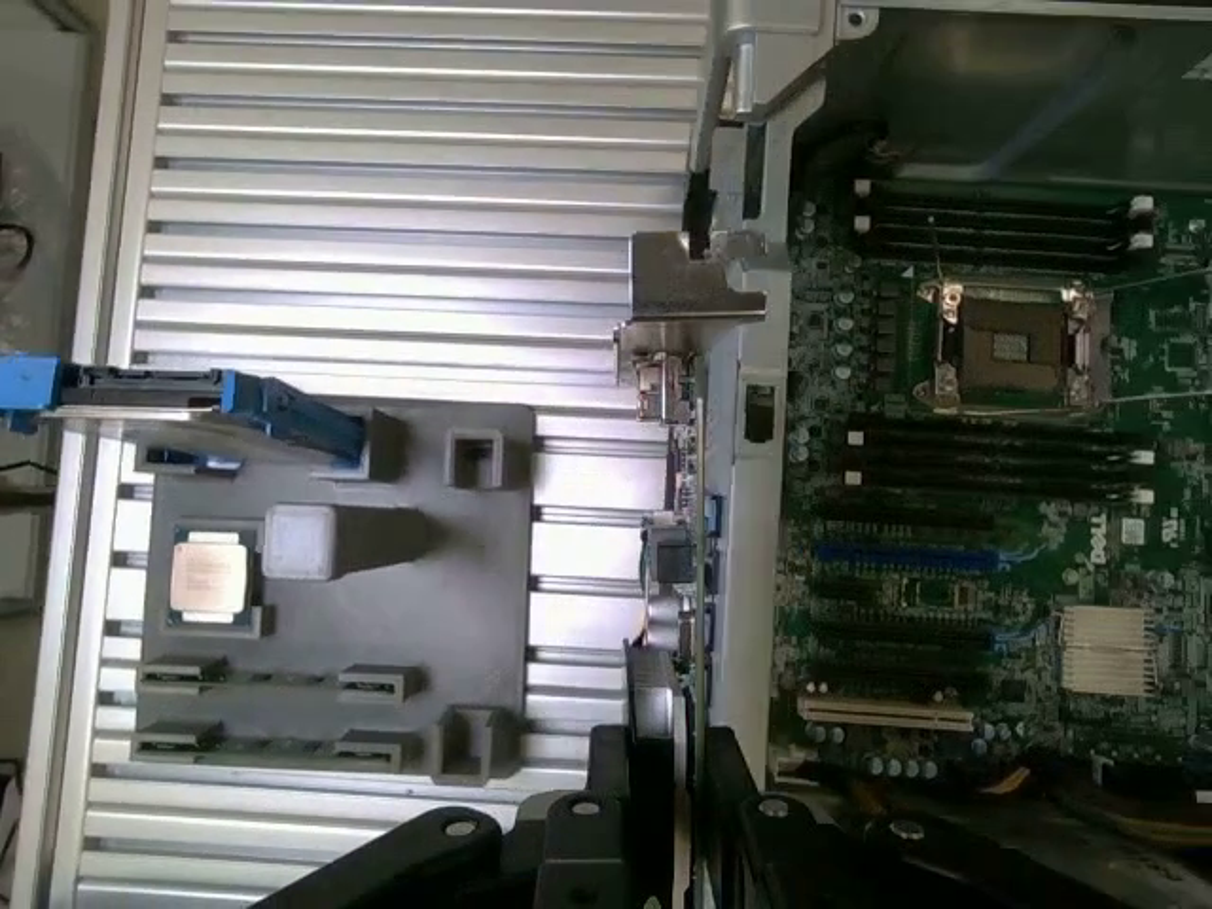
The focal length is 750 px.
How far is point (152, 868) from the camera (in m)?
0.417
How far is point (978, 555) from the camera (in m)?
0.391
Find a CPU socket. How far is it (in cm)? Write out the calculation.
Location: (1019, 345)
Opposite edges: (934, 345), (1103, 345)
Size in pixels = 1103 − 934 = 169 px
Actual size ≈ 8.8 cm
Distance = focal length × actual size / size in pixels = 750 × 8.8 / 169 = 39.1 cm
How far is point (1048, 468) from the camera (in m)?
0.394
